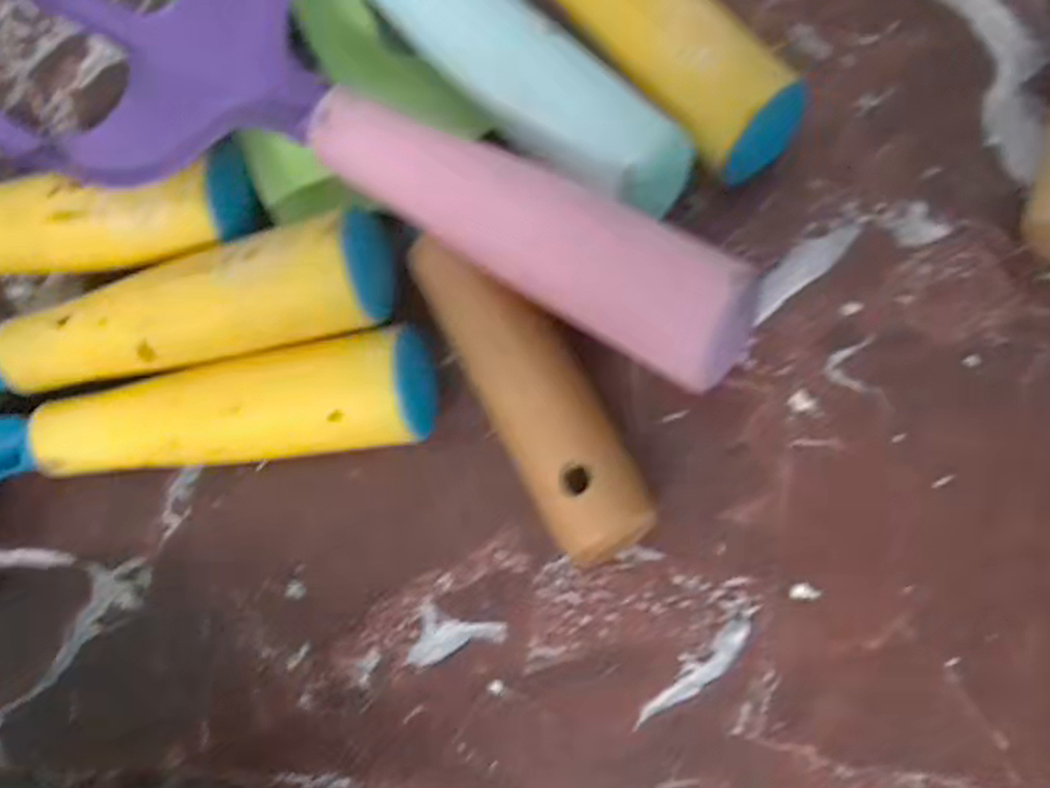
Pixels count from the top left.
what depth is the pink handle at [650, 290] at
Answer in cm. 21.2 cm.
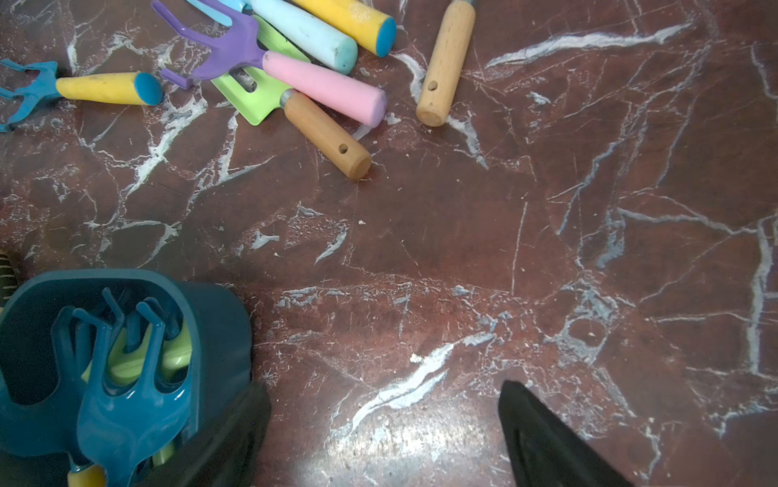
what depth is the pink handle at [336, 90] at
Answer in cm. 20.3 cm.
